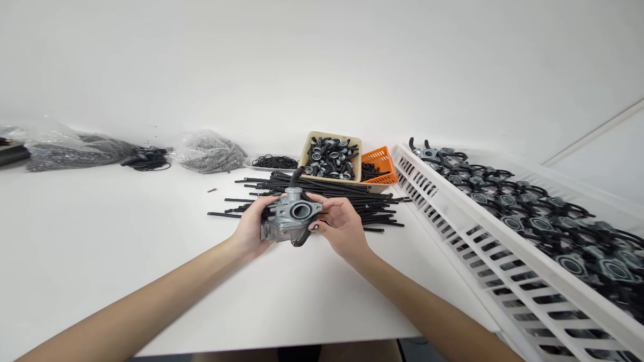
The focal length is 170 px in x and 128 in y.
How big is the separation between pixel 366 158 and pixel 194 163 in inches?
17.66

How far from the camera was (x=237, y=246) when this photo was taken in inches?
8.08

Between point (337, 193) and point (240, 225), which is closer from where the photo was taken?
point (240, 225)

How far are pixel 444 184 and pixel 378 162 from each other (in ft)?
0.69

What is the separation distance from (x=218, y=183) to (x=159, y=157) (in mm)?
211

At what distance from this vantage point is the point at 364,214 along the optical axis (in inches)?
14.88

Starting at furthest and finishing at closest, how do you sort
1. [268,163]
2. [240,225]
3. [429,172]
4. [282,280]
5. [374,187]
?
[268,163]
[374,187]
[429,172]
[282,280]
[240,225]

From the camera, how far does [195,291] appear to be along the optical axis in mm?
192

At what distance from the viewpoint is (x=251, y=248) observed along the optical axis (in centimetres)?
21.7

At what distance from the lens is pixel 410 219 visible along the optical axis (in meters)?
0.39

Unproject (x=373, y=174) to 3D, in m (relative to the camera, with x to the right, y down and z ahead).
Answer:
(0.144, -0.026, 0.471)

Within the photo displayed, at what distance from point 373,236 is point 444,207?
163 millimetres

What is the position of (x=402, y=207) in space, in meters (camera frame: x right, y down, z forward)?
(0.199, 0.087, 0.419)

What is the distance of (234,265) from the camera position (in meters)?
0.21

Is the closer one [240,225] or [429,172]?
[240,225]

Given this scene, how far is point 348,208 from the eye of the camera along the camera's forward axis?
0.25 meters

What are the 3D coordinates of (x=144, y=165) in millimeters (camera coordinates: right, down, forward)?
(-453, -54, 433)

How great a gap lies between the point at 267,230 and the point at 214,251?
0.06 m

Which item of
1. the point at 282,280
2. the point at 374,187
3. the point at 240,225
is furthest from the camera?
the point at 374,187

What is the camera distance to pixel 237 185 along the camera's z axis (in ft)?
1.35

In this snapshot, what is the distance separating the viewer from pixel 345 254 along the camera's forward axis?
0.23 m

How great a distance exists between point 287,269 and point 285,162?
0.35 metres
